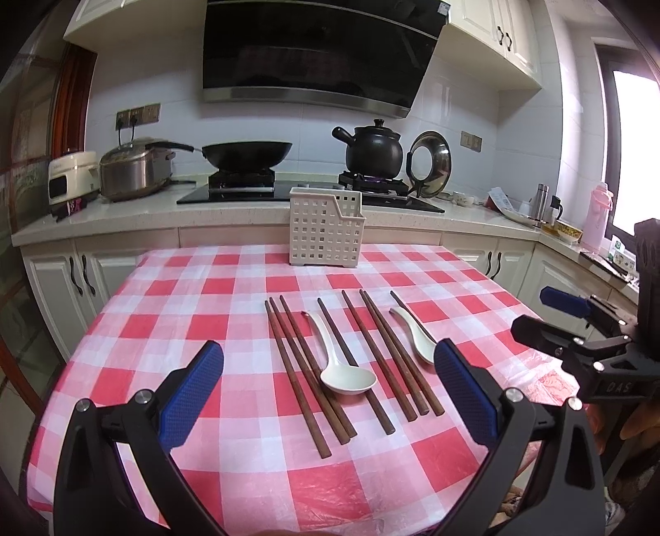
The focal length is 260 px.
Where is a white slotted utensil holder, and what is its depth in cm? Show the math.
Position in the image: (326, 220)
Endpoints: (290, 226), (363, 229)
Size in pixels = sqrt((363 - 290)**2 + (229 - 226)**2) = 73 px
True size ~ 14.1 cm
Distance from the camera = focal length * true size / size in pixels = 260 * 14.1 / 73 = 50.2 cm
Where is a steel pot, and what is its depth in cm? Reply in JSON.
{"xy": [136, 168], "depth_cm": 60.5}
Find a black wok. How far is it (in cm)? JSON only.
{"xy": [239, 157], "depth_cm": 66.3}
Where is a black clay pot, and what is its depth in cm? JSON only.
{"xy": [374, 153], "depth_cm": 78.1}
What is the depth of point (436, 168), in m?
0.936
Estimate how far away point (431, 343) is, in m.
0.311
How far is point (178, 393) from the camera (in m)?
0.070
